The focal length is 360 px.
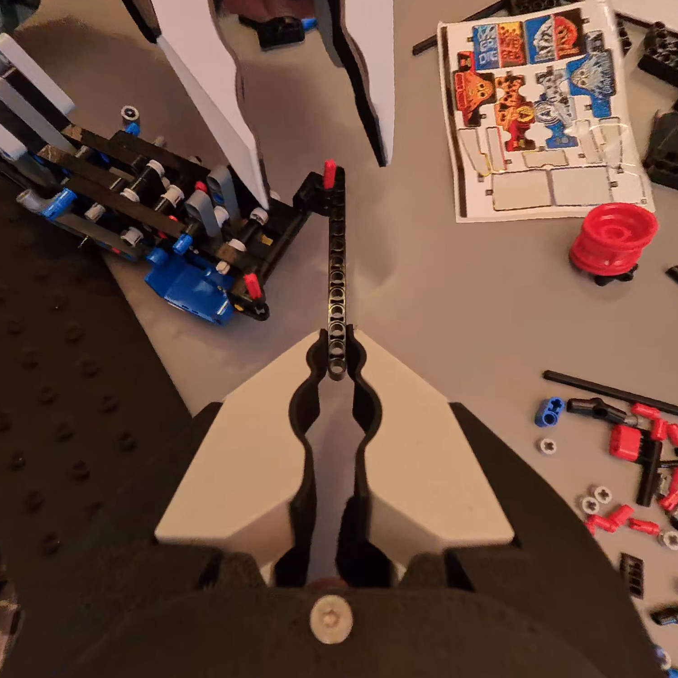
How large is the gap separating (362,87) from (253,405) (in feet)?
0.44

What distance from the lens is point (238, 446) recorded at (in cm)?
7.9

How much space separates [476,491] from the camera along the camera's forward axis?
70 mm

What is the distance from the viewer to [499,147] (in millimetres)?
231

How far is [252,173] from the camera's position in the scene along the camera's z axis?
15.7 cm

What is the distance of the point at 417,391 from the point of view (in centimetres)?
9.8

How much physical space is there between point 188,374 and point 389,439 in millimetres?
148

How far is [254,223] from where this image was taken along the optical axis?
0.17 meters

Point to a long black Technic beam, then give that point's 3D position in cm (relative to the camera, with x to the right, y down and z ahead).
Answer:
(337, 270), at (-0.1, -2.7, 15.4)

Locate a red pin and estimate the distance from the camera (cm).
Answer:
(329, 173), 16.3 cm

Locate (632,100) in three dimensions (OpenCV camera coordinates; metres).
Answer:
(0.178, -0.142, 0.236)

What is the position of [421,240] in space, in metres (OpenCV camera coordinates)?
(0.047, -0.055, 0.214)

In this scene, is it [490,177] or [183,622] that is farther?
[490,177]

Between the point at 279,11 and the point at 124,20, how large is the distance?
174mm

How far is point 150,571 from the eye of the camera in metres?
0.06

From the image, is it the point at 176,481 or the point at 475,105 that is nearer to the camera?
the point at 176,481

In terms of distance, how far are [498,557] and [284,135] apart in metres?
0.25

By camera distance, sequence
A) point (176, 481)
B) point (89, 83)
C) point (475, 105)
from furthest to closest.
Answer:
point (89, 83) > point (475, 105) > point (176, 481)

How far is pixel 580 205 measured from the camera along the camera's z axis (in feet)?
0.70
